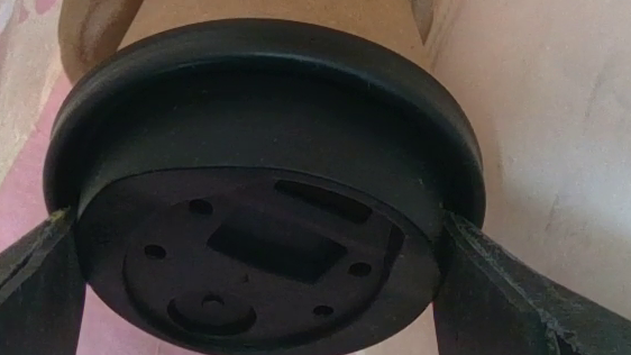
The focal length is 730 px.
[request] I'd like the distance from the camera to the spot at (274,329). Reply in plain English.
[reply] The scene depth at the spot at (274,329) is 158 millimetres.
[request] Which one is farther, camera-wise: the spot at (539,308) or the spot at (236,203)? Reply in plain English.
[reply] Checking the spot at (539,308) against the spot at (236,203), the farther from the camera turns out to be the spot at (236,203).
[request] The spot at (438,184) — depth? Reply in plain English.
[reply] The distance from the camera to the spot at (438,184) comes out to 144 millimetres.
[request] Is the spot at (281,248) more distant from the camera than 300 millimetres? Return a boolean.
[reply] false
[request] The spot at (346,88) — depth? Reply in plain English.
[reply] The spot at (346,88) appears at a camera distance of 131 millimetres.
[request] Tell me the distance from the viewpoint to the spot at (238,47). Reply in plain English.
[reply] From the lens, the spot at (238,47) is about 127 millimetres away.
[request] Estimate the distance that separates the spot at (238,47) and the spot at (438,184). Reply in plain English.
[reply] Between the spot at (238,47) and the spot at (438,184), the distance is 47 millimetres.
